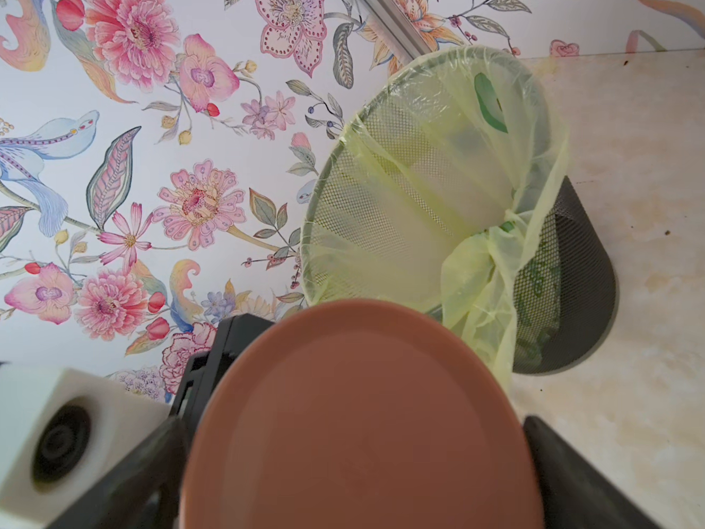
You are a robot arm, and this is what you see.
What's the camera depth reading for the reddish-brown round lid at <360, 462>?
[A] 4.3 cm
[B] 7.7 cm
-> [B] 7.7 cm
